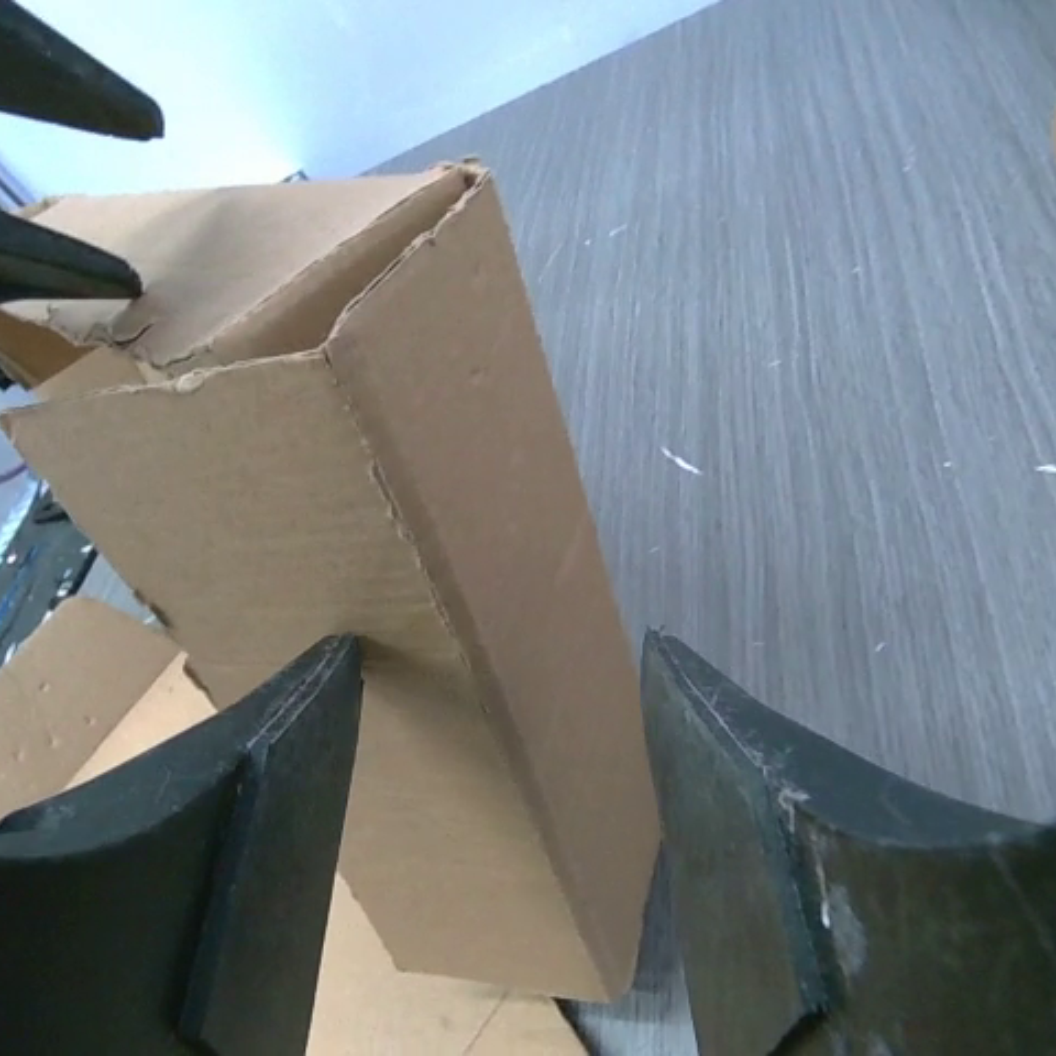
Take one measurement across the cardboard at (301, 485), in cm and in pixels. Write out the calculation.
True size ≈ 21.2 cm
Edge pixels: (214, 191), (446, 974)
Size in pixels = √((446 − 214)² + (974 − 191)²) = 817 px
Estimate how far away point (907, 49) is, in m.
0.432
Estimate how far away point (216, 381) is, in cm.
11.7
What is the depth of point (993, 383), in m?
0.284
